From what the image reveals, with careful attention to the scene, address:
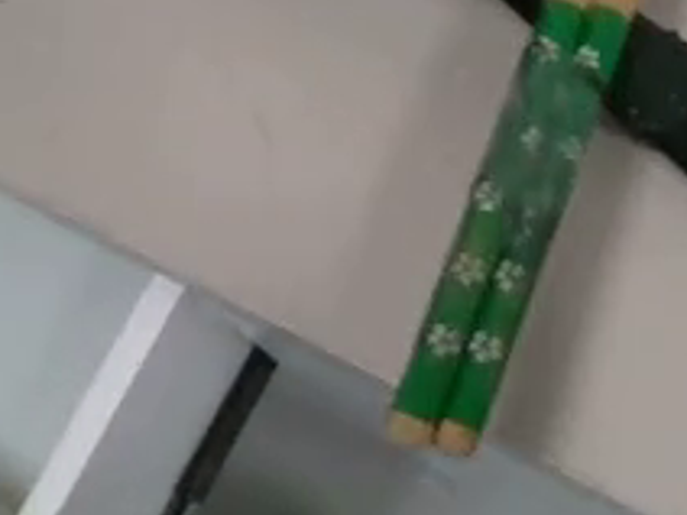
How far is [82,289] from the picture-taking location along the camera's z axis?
0.659 meters

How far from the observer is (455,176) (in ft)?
0.652

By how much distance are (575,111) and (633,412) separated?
0.051m

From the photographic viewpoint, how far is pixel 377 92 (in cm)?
20.7

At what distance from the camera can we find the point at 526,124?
0.567 feet

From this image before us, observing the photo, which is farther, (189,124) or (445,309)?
(189,124)

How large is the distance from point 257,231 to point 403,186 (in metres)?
0.029

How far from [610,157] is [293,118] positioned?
6.0 centimetres

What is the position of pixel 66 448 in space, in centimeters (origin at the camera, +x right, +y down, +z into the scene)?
(-13.5, 9.3, 49.2)

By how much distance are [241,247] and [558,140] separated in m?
0.063

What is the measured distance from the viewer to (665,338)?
0.184 m

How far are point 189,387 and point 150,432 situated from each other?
3.4cm

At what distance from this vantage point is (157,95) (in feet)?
0.706

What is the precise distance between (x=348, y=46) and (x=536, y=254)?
66 millimetres

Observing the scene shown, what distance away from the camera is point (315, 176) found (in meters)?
0.204

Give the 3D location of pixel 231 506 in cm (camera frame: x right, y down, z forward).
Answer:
(-10.8, 23.7, 97.4)

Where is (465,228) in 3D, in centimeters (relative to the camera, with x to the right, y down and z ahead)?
(1.8, -0.4, 16.7)

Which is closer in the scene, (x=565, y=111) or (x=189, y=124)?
(x=565, y=111)

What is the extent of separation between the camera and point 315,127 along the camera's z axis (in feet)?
0.678

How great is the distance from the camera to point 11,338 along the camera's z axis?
661mm
